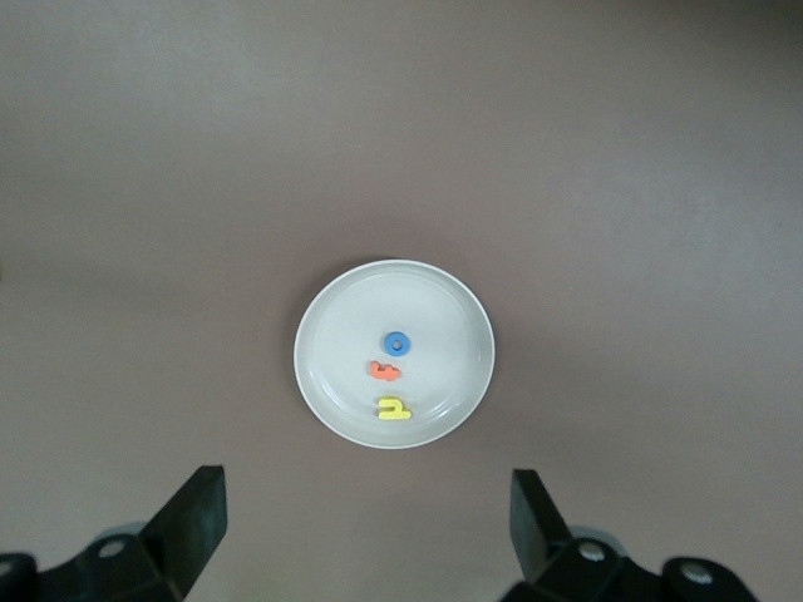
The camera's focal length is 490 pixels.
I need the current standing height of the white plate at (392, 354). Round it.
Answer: 0.02 m
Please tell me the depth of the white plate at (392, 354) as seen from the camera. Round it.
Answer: 0.49 m
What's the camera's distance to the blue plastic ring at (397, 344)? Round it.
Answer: 0.50 m
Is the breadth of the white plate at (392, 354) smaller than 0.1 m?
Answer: no
